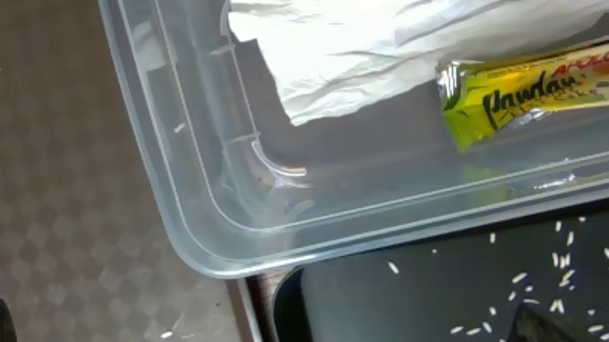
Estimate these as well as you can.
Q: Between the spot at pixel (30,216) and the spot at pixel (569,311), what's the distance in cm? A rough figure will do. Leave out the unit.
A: 29
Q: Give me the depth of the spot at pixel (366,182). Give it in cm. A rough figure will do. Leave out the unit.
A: 25
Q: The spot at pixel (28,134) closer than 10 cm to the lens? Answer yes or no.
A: no
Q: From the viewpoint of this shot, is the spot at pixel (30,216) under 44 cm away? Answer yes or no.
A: yes
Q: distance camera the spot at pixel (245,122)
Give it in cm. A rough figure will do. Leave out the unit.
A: 25
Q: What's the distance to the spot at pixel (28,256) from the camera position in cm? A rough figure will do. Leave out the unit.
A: 27
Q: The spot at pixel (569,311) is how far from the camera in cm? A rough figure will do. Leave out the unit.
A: 26
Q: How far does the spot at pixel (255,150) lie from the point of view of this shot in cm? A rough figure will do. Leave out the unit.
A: 25
